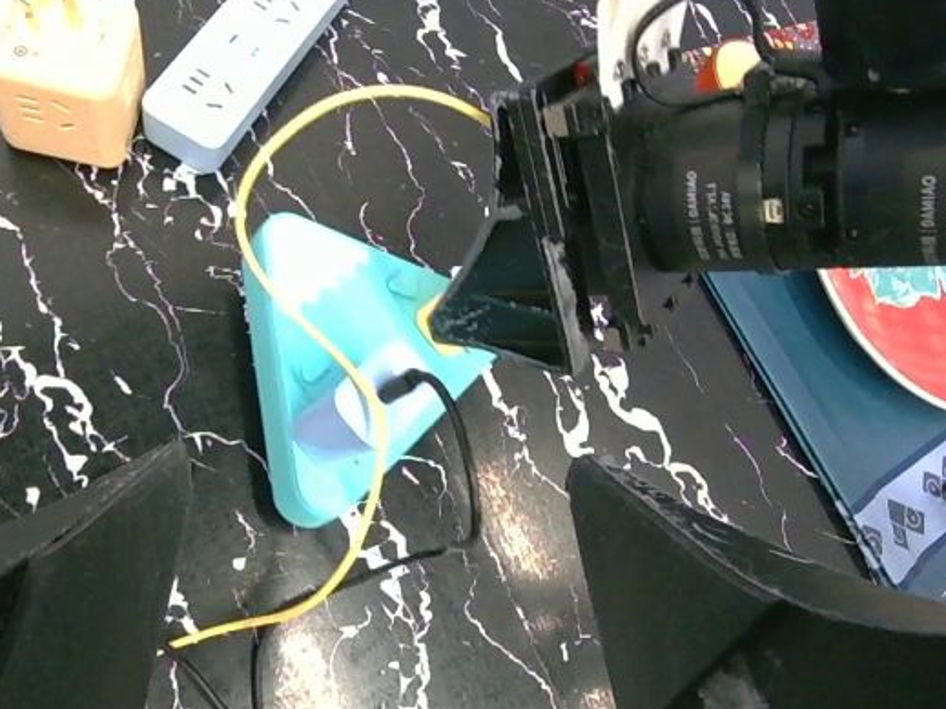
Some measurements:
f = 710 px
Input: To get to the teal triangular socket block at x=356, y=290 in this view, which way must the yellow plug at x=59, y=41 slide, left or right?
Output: right
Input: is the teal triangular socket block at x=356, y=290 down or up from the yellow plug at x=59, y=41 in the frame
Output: down
